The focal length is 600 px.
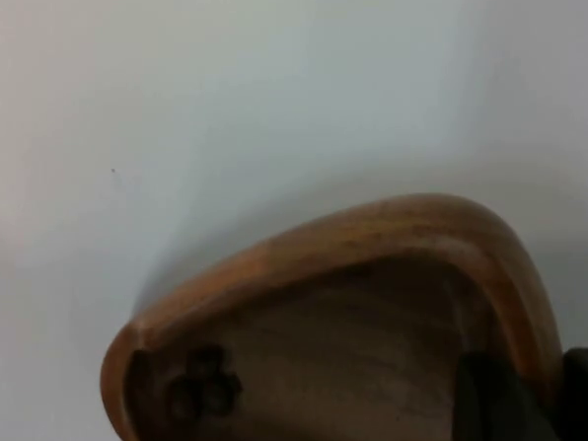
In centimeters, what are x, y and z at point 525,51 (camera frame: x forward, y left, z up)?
(13.1, -5.0, 3.6)

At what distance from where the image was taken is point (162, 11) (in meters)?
0.147

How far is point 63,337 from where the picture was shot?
0.153 meters

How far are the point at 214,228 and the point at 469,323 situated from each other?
63mm

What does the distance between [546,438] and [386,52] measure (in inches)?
3.44

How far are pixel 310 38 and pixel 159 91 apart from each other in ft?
0.126

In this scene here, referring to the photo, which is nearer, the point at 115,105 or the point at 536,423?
the point at 536,423

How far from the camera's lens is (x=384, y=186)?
0.137 meters

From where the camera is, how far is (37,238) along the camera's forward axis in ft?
0.505

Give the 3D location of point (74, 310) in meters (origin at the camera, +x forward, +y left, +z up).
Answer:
(0.152, 0.055, -0.023)

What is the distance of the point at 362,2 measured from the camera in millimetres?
138

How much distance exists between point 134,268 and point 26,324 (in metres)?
0.033

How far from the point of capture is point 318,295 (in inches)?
4.69

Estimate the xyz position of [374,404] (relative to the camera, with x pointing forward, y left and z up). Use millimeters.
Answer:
(125, -17, -38)

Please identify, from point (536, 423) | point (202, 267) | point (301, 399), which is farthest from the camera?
point (202, 267)

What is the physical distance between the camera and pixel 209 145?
0.476ft

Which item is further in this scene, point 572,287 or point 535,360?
point 572,287

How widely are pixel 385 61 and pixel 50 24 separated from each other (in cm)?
8.3

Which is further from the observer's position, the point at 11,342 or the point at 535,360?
the point at 11,342

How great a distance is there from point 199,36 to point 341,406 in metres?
0.091

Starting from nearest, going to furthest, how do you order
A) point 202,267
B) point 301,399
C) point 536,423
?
point 536,423 → point 301,399 → point 202,267

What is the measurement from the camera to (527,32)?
13.1 centimetres

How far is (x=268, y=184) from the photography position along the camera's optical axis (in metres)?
0.142
